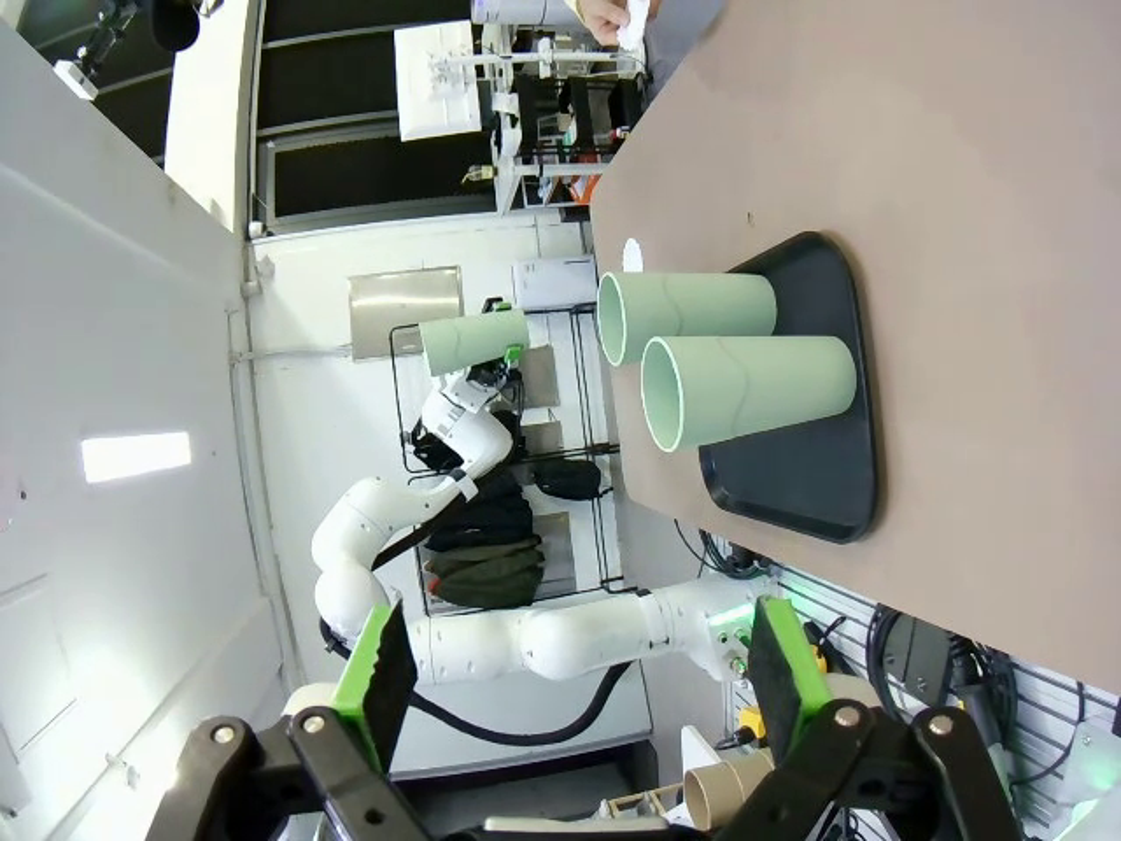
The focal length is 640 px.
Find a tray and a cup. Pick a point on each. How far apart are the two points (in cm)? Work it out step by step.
Tray: at (803, 477), depth ≈ 57.5 cm
Cup: at (640, 307), depth ≈ 53.3 cm
Difference in the image plane ≈ 21.9 cm
Depth difference = 57.5 - 53.3 = 4.2 cm
Straight-line distance = √(difference in the image plane² + depth difference²) = √(21.9² + 4.2²) = 22.3 cm
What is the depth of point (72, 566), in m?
1.62
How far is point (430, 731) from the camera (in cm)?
427.9
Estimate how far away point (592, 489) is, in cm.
401.2
